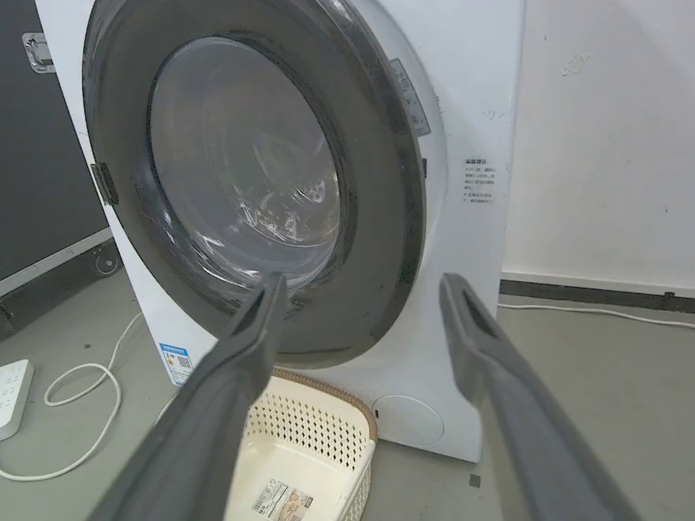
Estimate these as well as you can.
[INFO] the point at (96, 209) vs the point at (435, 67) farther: The point at (96, 209)
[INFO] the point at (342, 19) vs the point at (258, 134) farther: The point at (258, 134)
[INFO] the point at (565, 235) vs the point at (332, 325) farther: The point at (565, 235)
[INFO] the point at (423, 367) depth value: 53.7 cm
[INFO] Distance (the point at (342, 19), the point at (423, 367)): 42.7 cm
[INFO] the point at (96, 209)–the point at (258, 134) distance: 103.8 cm
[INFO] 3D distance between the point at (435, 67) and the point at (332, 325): 31.7 cm
